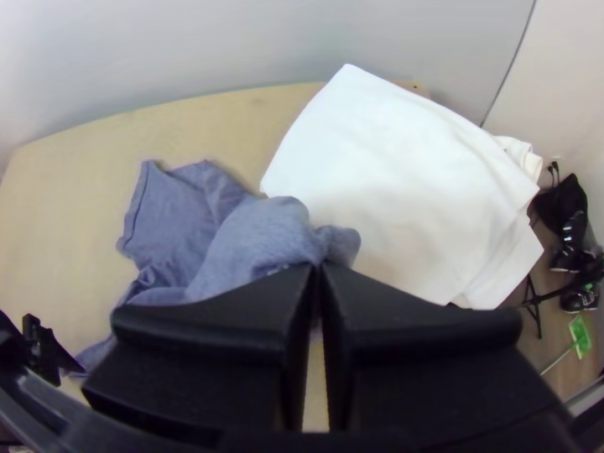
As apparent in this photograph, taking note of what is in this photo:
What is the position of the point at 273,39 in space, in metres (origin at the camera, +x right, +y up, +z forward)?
(-0.059, 0.346, 0.453)

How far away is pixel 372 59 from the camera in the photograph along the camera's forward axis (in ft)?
1.653

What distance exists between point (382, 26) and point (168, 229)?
1.687 ft

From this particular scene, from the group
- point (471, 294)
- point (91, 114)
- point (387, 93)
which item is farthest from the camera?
point (91, 114)

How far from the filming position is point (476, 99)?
600 millimetres

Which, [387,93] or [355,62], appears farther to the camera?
[355,62]

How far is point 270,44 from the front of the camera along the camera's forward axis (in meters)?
0.466

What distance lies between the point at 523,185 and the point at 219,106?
0.493 metres

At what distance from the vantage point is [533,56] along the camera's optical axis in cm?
43.6

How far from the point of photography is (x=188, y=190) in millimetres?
407

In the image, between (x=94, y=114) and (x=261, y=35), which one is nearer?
(x=261, y=35)

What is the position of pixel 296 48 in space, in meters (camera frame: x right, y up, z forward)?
(-0.015, 0.339, 0.476)

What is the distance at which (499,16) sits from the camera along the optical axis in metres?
0.363

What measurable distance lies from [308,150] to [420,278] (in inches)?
7.08

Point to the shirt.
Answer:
(251, 244)

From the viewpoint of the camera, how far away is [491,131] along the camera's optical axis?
71.1cm

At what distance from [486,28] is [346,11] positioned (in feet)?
1.015

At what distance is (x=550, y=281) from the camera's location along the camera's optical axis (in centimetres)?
107.0
